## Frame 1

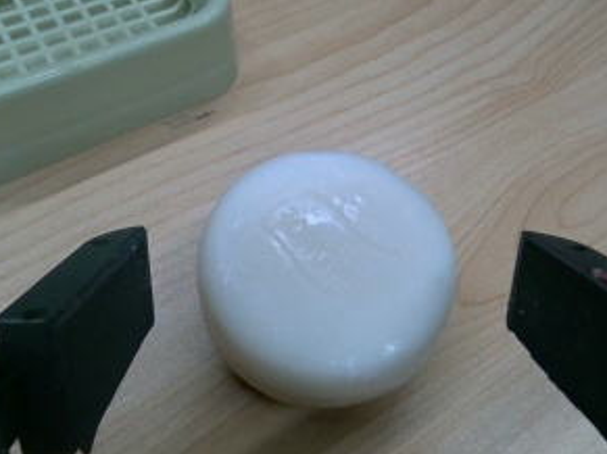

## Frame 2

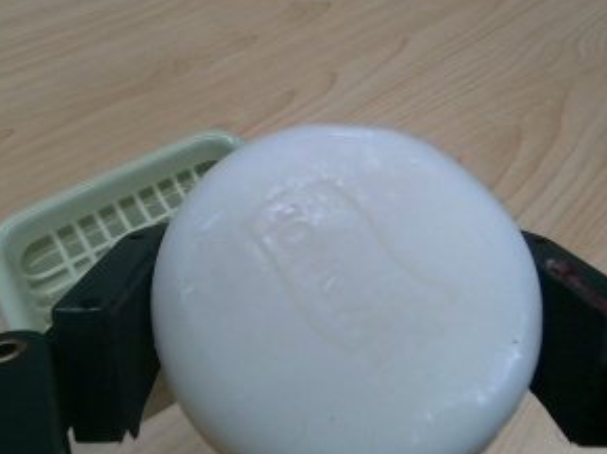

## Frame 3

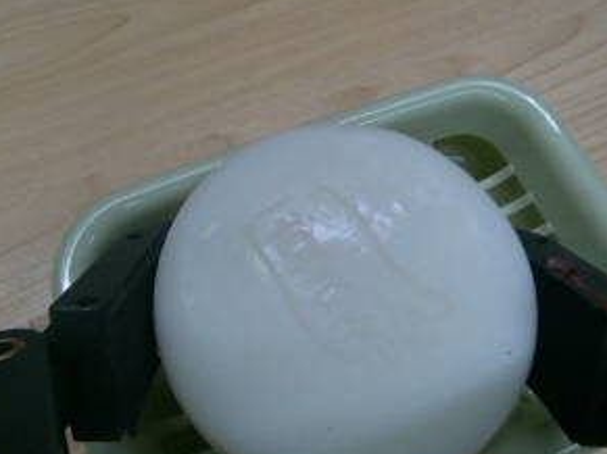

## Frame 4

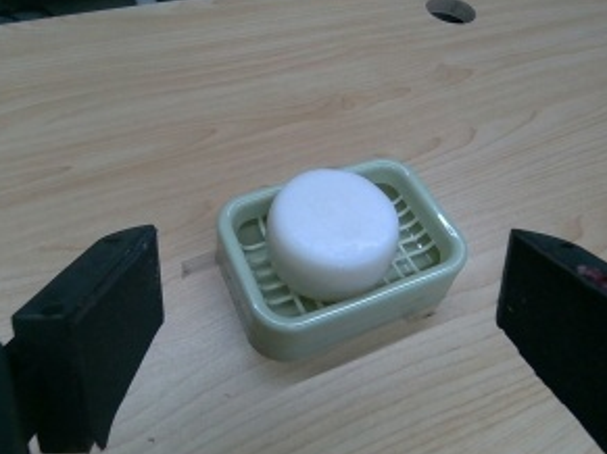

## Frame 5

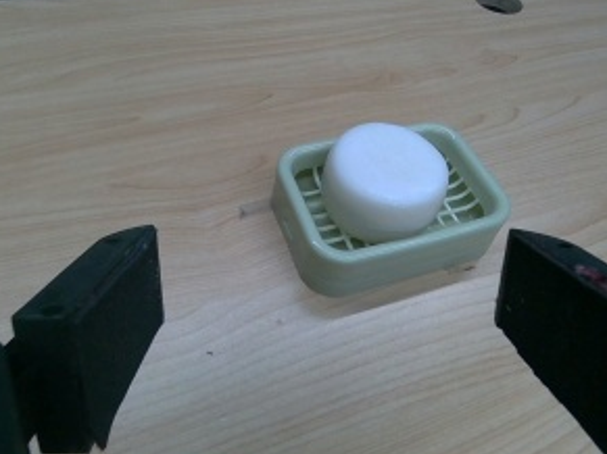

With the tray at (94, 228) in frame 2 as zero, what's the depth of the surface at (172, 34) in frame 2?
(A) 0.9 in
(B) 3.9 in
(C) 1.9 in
B
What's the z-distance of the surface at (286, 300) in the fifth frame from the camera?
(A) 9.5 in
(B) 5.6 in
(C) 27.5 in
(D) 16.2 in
A
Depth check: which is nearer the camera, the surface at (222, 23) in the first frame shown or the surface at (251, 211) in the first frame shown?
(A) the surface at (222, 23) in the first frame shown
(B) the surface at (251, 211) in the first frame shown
B
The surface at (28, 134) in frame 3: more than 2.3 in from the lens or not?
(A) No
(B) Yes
B
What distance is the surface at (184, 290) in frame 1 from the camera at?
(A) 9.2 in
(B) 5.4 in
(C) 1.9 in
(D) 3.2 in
B
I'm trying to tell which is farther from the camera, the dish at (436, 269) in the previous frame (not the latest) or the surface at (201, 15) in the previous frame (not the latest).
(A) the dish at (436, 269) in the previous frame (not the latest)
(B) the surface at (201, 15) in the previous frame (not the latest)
B
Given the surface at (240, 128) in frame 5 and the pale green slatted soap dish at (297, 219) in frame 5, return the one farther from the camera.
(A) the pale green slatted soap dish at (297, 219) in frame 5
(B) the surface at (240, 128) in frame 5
B
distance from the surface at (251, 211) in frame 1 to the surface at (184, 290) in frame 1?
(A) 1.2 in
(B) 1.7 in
B
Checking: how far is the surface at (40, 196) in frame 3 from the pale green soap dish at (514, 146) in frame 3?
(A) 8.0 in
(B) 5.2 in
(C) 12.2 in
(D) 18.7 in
B
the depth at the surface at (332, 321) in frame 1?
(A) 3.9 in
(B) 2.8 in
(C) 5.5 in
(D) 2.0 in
A
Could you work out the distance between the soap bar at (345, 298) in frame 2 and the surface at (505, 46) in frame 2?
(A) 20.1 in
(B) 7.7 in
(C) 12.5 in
C
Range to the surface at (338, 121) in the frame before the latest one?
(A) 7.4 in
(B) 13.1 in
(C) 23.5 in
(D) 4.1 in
B
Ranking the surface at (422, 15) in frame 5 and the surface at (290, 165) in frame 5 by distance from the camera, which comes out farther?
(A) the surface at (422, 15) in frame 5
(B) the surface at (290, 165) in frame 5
A
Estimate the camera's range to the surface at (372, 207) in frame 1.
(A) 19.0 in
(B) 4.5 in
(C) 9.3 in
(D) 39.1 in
B
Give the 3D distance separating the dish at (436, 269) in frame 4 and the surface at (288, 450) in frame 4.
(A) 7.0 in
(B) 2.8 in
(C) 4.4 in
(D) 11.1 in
C
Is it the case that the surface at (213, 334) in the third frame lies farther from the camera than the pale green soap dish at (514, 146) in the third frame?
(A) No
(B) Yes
A
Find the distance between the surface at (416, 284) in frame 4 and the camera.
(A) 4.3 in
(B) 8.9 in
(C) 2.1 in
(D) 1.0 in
B
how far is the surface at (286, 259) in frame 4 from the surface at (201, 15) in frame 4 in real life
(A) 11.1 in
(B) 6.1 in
A
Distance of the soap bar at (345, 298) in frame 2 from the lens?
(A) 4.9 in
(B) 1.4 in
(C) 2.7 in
C
